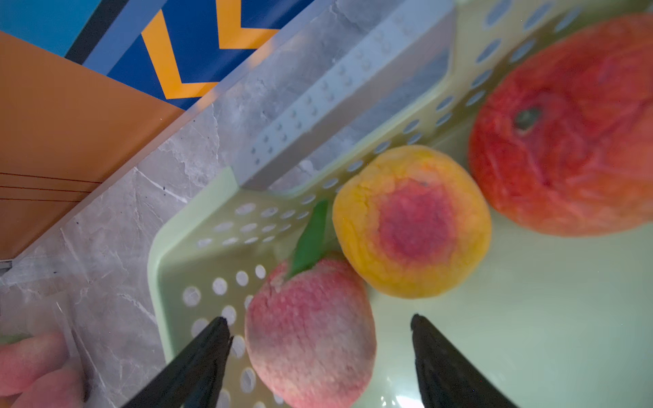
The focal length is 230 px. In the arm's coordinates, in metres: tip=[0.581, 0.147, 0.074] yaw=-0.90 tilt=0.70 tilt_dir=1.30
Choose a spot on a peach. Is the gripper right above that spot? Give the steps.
Peach: pixel (311, 332)
Going straight down, the gripper lands at: (320, 329)
Gap right in the image ≈ -0.002 m
Gap up in the image ≈ 0.001 m
Image right, in the arm's axes = (cos(yaw), sin(yaw)) = (cos(-0.90), sin(-0.90)) = (0.622, -0.783)
Image up, in the arm's axes = (-sin(yaw), cos(yaw)) = (0.783, 0.622)
Move = gap right * image right + gap up * image up = -0.002 * (0.622, -0.783) + 0.001 * (0.783, 0.622) = (0.000, 0.002) m
Target = tip + move = (0.581, 0.147) + (0.000, 0.002) = (0.581, 0.149) m
Length of the move = sqrt(0.000^2 + 0.002^2) = 0.002 m
Lined up (within 0.02 m)? 0.002 < 0.02, so yes
